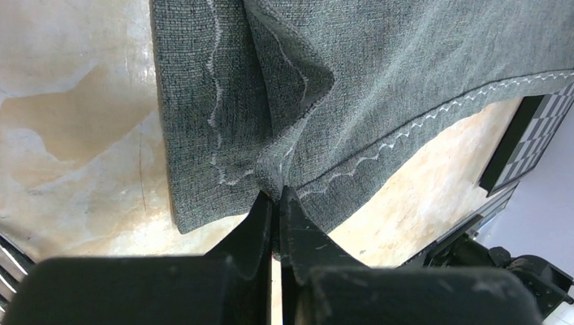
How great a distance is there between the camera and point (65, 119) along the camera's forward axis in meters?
0.106

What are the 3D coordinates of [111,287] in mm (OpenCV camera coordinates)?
(-16, 11, 32)

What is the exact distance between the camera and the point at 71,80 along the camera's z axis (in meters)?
0.102

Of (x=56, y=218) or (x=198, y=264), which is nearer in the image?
(x=198, y=264)

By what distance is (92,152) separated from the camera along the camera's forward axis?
11.6cm

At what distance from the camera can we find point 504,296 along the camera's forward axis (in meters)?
0.032

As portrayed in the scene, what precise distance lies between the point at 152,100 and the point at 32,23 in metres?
0.041

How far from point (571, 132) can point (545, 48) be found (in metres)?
0.430

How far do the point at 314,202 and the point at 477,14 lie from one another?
7.13 inches

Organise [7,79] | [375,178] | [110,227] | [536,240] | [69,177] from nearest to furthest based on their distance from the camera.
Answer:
[7,79] → [69,177] → [110,227] → [375,178] → [536,240]

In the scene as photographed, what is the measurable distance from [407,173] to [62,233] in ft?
0.882

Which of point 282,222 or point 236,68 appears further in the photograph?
point 236,68

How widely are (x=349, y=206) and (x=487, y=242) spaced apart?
765 mm

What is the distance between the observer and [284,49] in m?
0.136

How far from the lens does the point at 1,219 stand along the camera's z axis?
0.352 feet

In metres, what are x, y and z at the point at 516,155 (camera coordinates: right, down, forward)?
(0.335, -0.010, 0.515)

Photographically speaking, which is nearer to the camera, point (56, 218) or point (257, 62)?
point (56, 218)

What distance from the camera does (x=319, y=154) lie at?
195 millimetres

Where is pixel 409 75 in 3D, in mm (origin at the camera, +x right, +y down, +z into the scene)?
(80, -57, 229)

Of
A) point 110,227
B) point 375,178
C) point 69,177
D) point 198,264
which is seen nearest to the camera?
point 198,264

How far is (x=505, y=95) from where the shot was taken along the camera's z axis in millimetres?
361

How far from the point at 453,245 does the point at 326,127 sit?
0.466m

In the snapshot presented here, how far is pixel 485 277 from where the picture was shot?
3.3cm
